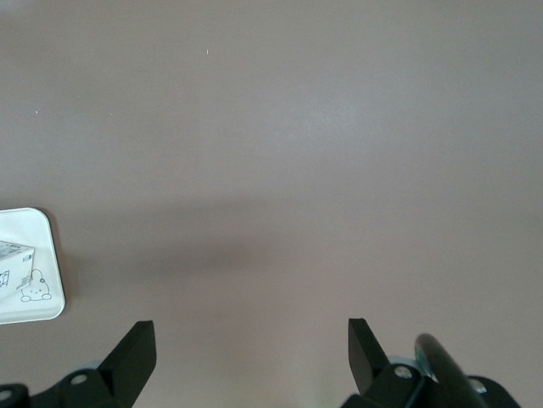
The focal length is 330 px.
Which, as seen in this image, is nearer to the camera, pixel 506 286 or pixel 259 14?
pixel 259 14

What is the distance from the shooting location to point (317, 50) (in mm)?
566

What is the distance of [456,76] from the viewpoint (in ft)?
1.871

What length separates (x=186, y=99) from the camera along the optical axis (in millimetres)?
579

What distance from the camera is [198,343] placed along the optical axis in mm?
646

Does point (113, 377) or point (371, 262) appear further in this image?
point (371, 262)

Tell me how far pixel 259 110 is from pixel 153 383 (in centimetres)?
57.8

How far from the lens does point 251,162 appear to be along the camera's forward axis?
594 millimetres

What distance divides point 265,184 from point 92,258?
14.21 inches

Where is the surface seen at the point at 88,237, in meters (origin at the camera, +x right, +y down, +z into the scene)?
(-0.349, 0.061, 0.616)

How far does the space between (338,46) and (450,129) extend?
0.814 feet

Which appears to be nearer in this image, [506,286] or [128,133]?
[128,133]

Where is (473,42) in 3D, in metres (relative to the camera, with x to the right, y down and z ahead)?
(0.346, -0.282, 0.562)

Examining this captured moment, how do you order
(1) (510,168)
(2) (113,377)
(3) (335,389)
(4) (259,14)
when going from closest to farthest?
(2) (113,377) < (4) (259,14) < (1) (510,168) < (3) (335,389)

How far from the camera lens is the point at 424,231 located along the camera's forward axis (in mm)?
611

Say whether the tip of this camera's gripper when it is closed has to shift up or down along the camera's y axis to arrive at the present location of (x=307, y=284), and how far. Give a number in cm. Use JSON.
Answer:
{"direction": "down", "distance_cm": 9.1}

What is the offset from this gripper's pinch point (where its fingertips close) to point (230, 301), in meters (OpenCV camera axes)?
(-0.073, 0.125, 0.469)

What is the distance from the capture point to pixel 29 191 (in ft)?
1.981

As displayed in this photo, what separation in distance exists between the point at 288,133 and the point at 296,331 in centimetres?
38.1

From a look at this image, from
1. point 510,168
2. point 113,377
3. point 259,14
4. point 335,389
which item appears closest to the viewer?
point 113,377

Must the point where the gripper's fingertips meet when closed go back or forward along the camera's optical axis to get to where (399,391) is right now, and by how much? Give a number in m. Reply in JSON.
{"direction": "back", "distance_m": 0.069}

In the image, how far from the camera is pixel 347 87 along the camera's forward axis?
574 millimetres

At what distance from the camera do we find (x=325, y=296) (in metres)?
0.631

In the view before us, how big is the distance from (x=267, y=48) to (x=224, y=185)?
251 millimetres

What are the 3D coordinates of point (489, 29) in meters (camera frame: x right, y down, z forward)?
(0.370, -0.302, 0.559)

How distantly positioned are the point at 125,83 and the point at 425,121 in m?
0.535

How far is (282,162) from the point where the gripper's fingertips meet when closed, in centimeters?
45.2
